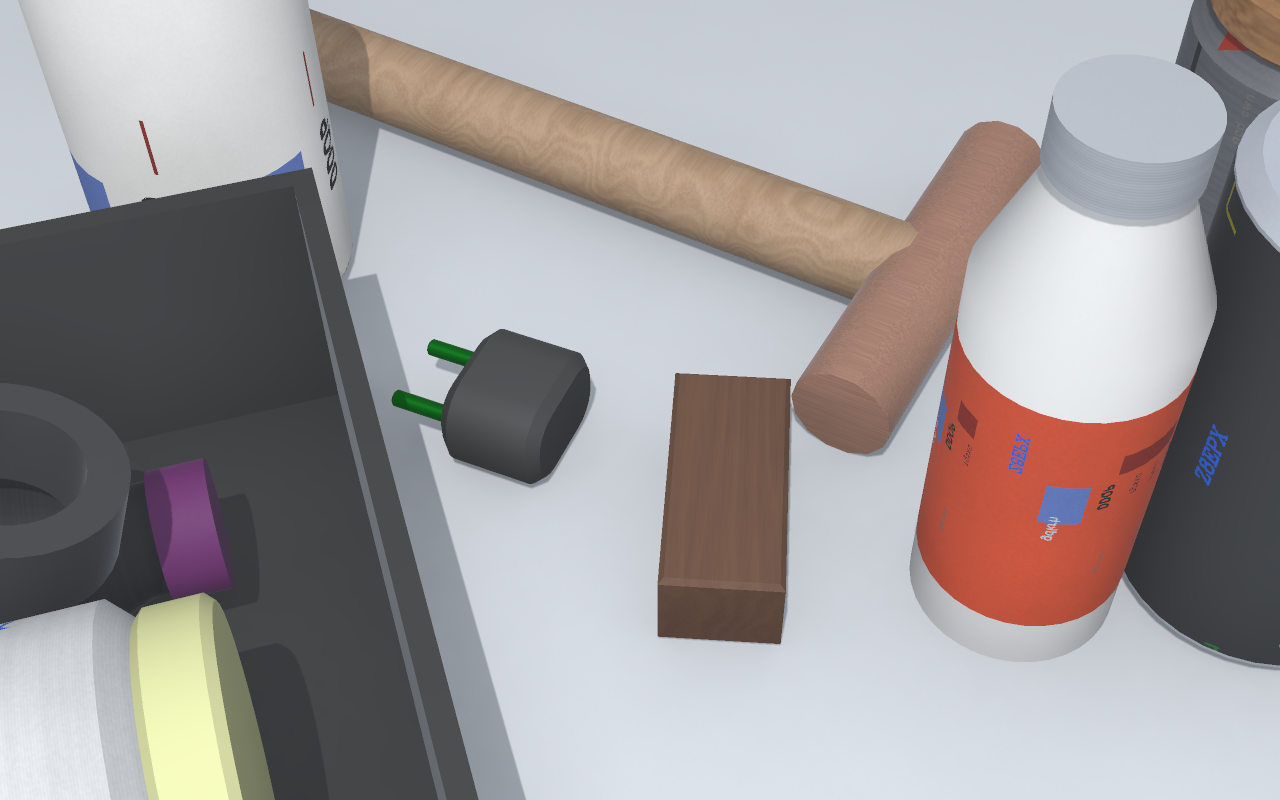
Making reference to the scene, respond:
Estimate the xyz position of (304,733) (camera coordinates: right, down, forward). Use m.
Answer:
(-0.074, 0.074, 0.370)

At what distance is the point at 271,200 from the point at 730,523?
0.129 metres

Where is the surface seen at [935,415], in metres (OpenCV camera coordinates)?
(0.077, 0.004, 0.434)

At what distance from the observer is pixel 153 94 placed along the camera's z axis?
0.386m

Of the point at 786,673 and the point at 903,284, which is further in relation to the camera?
the point at 903,284

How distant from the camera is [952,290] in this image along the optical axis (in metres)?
0.433

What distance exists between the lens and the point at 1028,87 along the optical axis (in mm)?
522

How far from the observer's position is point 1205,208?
16.34 inches

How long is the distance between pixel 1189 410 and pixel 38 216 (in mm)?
326

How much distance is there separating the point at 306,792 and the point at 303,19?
18.3 centimetres

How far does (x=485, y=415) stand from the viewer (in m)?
0.405

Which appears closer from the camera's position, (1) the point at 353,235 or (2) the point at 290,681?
(2) the point at 290,681

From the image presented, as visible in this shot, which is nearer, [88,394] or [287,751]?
[287,751]

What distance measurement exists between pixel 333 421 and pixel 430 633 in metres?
0.139

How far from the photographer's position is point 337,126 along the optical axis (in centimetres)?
51.2

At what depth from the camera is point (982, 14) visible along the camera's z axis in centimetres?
54.7

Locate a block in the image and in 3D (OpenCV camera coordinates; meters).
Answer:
(725, 510), at (0.020, 0.025, 0.385)

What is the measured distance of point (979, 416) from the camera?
0.335 m

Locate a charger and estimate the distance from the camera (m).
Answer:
(508, 403), 0.405 m
